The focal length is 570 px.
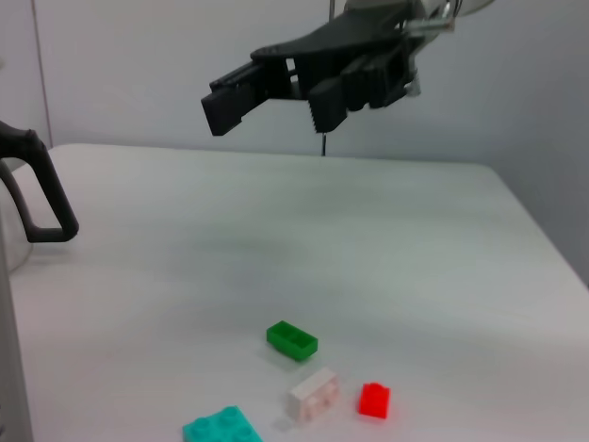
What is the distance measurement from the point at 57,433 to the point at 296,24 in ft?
1.85

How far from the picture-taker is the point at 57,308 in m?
0.41

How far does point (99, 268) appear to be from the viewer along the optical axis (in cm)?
46.7

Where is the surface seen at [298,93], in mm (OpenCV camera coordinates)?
(2, -74, 333)

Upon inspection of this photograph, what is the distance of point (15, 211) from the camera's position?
0.55 meters

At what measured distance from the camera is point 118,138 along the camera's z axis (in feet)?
2.60

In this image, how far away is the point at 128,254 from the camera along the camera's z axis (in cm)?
49.0

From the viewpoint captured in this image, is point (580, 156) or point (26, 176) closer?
point (26, 176)

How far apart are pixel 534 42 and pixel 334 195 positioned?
0.32 m

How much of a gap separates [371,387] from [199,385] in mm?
101

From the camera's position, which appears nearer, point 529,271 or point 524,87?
point 529,271

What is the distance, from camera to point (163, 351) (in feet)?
1.20

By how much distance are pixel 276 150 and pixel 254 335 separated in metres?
0.43

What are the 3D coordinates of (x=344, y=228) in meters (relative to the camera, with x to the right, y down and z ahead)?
(0.048, 0.007, 0.553)

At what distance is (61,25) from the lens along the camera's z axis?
737 millimetres

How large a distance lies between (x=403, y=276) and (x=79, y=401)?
26.2cm

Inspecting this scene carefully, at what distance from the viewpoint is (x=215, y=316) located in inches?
16.00

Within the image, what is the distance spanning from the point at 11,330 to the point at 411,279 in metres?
0.31

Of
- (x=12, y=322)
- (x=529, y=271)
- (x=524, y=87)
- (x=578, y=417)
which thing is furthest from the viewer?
(x=524, y=87)

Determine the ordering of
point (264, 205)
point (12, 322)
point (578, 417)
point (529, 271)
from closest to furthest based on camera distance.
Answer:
point (12, 322), point (578, 417), point (529, 271), point (264, 205)

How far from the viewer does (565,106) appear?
0.73 meters

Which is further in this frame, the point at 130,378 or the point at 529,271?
the point at 529,271

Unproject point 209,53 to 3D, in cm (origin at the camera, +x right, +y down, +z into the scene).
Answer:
(-10.9, -21.6, 74.0)
